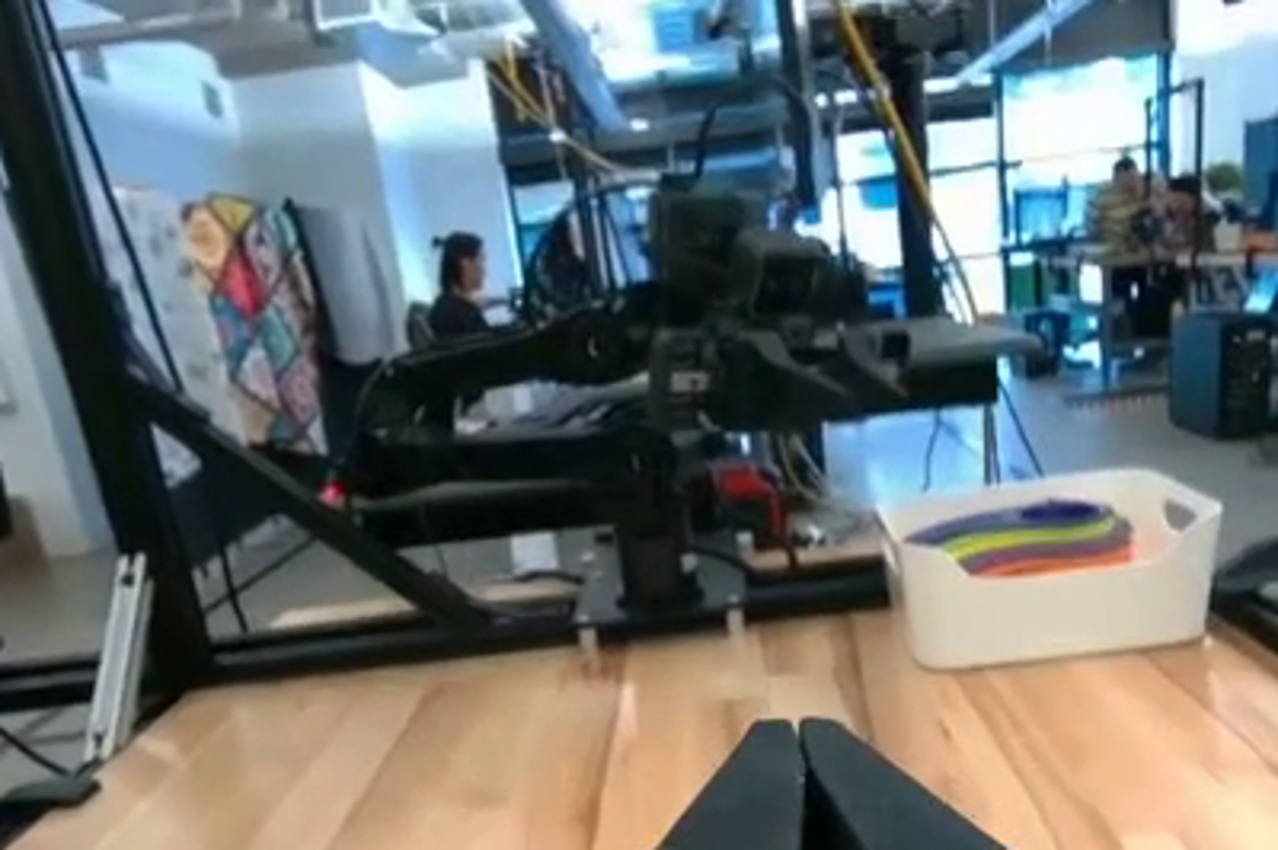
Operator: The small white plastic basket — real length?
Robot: 0.193m
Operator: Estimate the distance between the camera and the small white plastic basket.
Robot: 0.625m
